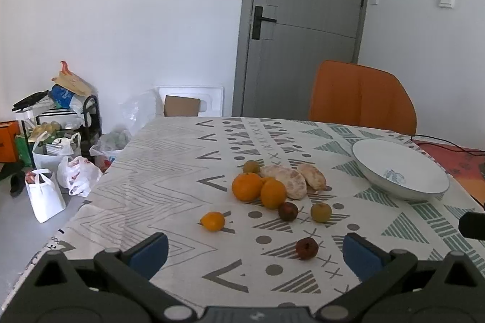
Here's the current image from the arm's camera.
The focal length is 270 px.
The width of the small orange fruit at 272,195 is 34 millimetres.
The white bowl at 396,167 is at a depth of 497 millimetres.
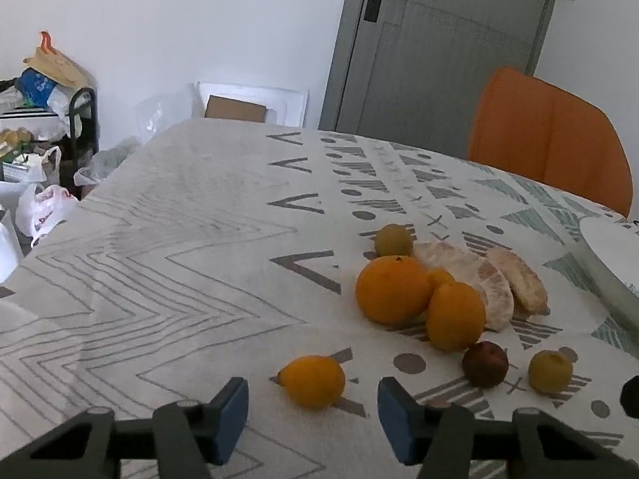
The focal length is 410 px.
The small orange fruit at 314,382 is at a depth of 171 millimetres.
